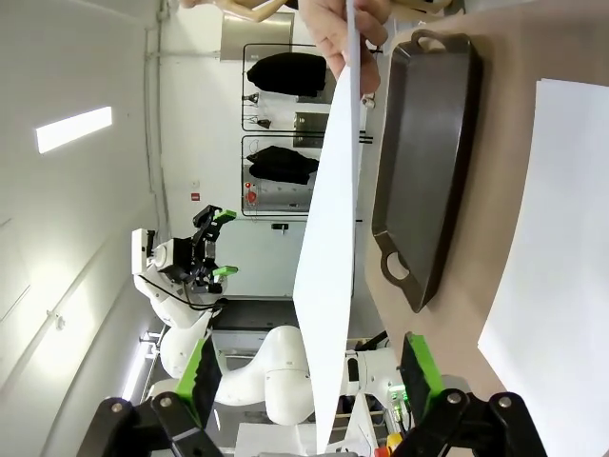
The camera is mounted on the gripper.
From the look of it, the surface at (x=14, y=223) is 1.5 m from the camera.
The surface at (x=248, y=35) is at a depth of 3.5 m.
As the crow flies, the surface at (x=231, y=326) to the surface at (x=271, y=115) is 3.3 m.
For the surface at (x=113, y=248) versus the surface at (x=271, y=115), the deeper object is the surface at (x=271, y=115).
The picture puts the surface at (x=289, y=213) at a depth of 4.6 m.
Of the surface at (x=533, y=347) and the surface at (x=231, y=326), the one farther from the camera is the surface at (x=231, y=326).
